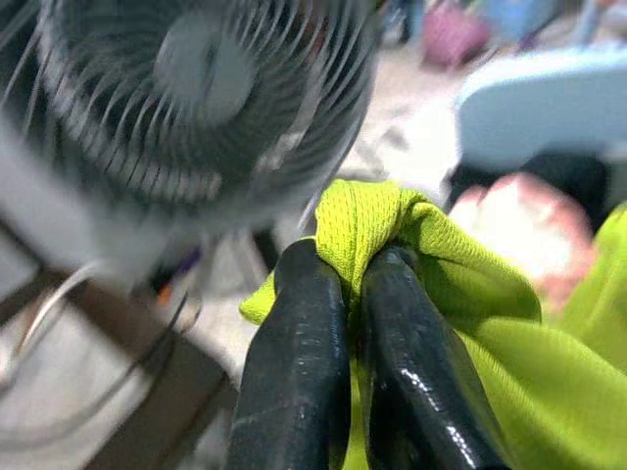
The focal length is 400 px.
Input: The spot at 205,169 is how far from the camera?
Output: About 13.4 in.
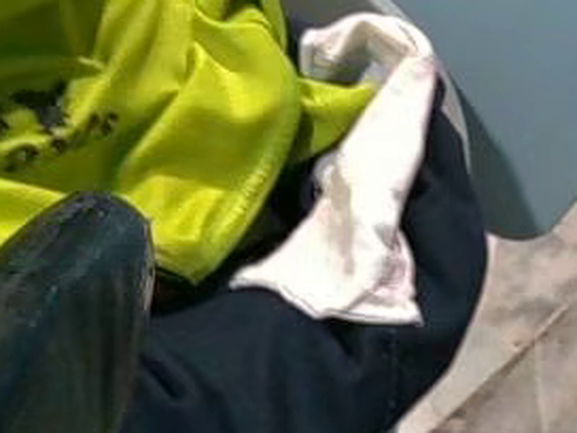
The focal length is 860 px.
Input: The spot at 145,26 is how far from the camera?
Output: About 15.8 in.
